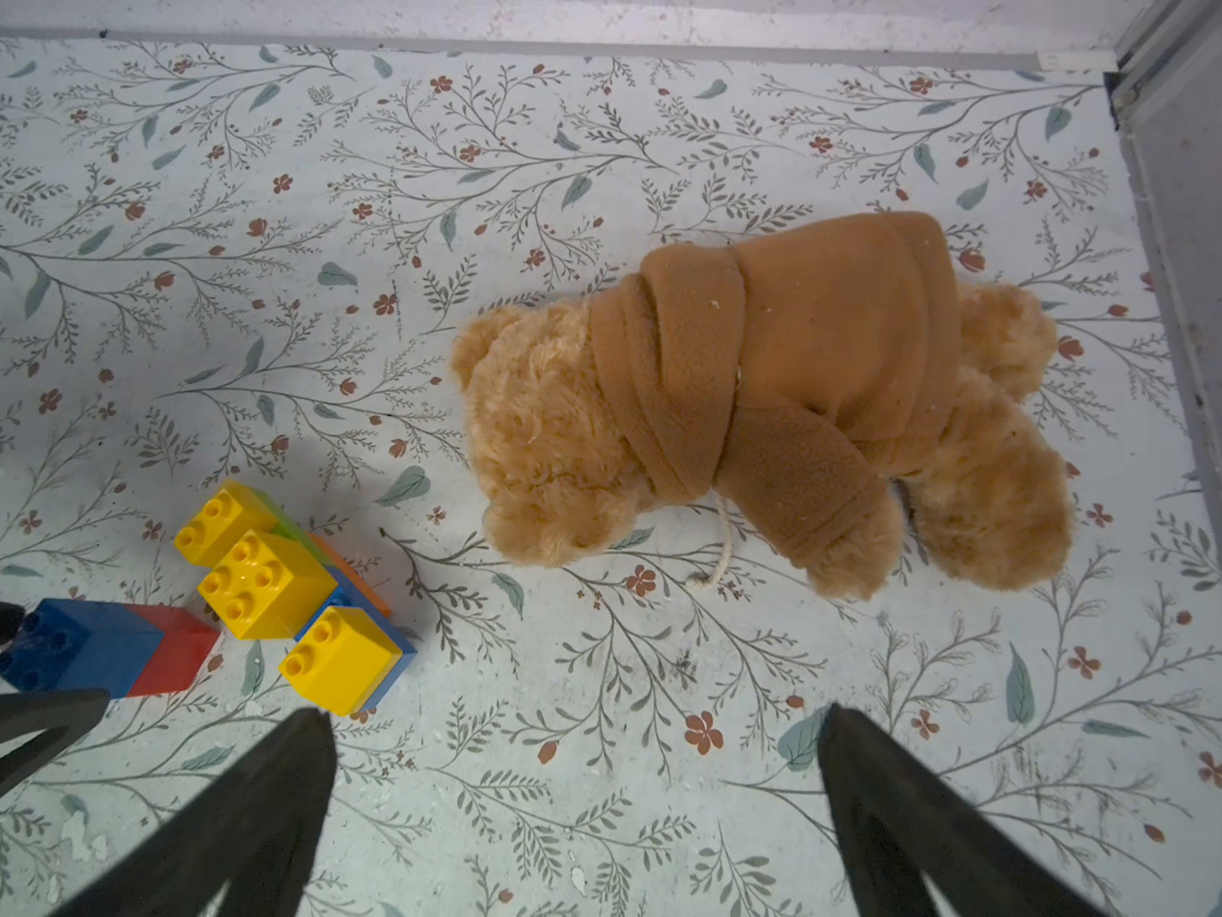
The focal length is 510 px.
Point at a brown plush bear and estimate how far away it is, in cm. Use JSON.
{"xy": [791, 367], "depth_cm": 20.4}
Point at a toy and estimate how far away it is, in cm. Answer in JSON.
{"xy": [134, 651], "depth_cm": 24.8}
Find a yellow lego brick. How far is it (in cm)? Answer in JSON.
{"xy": [266, 587], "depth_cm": 21.9}
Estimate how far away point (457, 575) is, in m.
0.30
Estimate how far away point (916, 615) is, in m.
0.27
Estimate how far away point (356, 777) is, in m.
0.27
